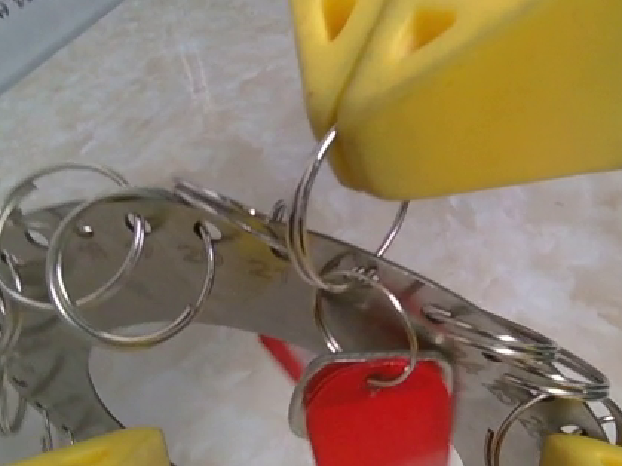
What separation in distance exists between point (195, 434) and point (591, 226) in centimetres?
26.9

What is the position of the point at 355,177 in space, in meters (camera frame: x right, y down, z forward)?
(0.005, -0.006, 0.069)

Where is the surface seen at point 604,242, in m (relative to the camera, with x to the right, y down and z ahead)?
(0.184, 0.006, 0.353)

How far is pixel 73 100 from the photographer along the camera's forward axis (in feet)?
1.767

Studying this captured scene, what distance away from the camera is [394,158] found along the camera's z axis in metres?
0.065

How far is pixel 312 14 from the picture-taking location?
6.8 cm

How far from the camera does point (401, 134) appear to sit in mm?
63

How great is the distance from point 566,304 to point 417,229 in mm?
103

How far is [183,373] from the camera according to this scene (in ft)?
1.051

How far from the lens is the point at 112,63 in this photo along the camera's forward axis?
581mm

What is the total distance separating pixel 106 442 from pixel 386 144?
60mm

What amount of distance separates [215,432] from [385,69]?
266 millimetres

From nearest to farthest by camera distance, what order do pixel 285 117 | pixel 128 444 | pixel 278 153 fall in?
pixel 128 444 < pixel 278 153 < pixel 285 117

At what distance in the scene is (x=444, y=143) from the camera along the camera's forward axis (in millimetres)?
65

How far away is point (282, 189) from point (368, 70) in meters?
0.361

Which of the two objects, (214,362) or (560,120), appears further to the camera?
(214,362)

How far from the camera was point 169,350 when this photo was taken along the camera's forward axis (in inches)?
13.07

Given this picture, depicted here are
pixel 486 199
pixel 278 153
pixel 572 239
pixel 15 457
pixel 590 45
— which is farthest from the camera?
pixel 278 153

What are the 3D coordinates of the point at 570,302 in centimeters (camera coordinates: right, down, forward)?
(14.9, 4.0, 32.4)

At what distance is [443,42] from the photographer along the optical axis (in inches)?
2.26

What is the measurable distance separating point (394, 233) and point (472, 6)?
0.319 metres

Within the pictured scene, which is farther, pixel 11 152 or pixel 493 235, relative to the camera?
pixel 11 152

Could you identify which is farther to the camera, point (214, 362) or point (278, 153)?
point (278, 153)
